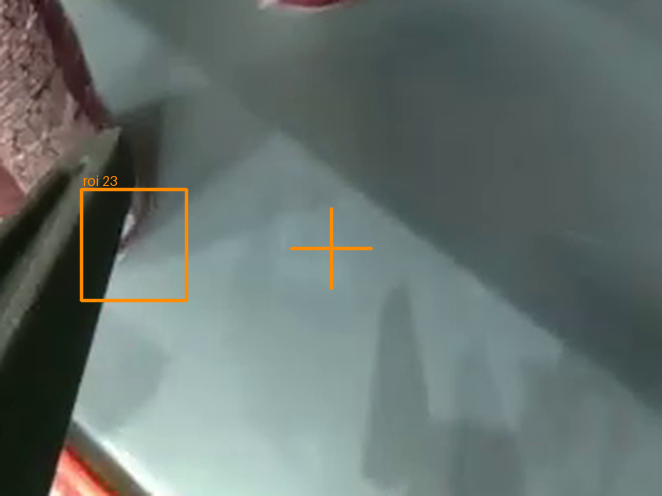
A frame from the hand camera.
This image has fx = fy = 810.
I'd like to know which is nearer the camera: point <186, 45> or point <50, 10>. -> Point <50, 10>.
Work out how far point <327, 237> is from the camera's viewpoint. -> 0.341 m.
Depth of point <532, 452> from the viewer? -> 0.302 m.
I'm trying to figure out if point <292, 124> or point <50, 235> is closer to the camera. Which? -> Point <50, 235>.
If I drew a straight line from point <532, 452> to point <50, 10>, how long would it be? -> 0.225 m.
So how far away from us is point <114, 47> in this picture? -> 0.385 m.
